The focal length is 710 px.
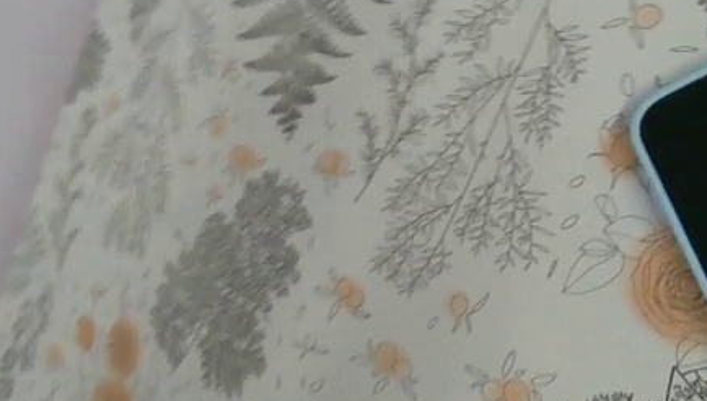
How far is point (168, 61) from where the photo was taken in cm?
41.2

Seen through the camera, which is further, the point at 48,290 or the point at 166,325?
the point at 48,290

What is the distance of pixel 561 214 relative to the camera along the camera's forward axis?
27.4 centimetres

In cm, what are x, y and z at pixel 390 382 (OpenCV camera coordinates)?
(1.6, 8.0, 31.0)

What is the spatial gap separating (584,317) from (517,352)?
0.099ft

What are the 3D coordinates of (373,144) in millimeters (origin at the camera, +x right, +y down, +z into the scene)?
(9, -26, 325)

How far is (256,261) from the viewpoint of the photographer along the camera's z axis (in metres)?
0.360

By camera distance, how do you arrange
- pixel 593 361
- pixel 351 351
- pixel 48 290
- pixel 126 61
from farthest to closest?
pixel 48 290 > pixel 126 61 > pixel 351 351 > pixel 593 361

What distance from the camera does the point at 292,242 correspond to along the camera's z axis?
0.348 m

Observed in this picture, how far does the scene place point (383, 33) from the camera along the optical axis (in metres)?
0.327

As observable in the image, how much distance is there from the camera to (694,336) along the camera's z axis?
0.245 metres

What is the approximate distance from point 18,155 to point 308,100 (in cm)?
24.6

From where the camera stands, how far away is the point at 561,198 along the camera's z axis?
0.275 m

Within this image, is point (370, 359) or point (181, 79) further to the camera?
point (181, 79)

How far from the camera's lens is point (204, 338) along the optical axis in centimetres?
37.7

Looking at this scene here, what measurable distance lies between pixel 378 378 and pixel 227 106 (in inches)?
6.58

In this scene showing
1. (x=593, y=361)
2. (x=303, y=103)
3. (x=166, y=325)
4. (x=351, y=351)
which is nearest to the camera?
(x=593, y=361)

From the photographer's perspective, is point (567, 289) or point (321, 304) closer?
point (567, 289)

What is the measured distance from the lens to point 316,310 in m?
0.336

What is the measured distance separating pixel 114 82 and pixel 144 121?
42 millimetres

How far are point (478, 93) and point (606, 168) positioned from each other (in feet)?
0.204

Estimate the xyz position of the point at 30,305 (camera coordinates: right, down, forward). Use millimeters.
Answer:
(-223, 72, 474)

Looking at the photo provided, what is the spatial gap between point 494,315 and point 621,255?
0.055 meters
